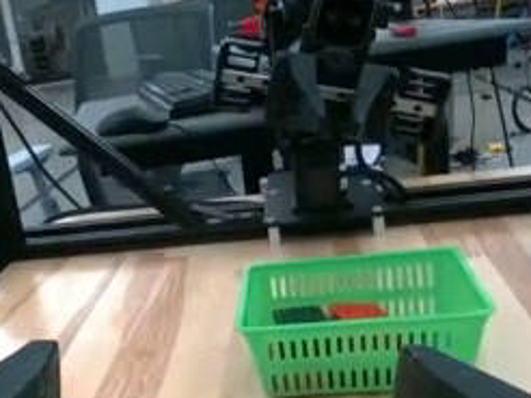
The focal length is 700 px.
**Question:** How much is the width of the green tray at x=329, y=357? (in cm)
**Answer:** My estimate is 14.3 cm.

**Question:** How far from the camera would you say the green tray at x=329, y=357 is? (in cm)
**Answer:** I'd say 43.4 cm.

